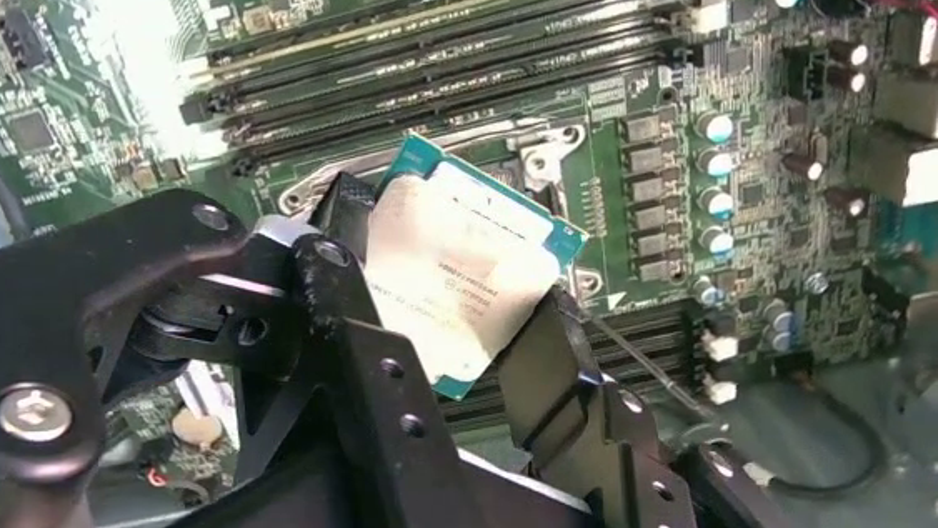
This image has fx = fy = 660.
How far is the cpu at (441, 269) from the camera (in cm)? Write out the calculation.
True size ≈ 4.2 cm
Opposite edges: (369, 226), (526, 321)
Size in the image = sqrt((526 - 369)^2 + (321 - 226)^2) = 184 px
Distance from the camera = focal length * true size / size in the image = 660 * 4.2 / 184 = 15.1 cm
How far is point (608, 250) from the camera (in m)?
0.23
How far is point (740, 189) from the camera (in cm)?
22.5
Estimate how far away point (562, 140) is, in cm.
21.5
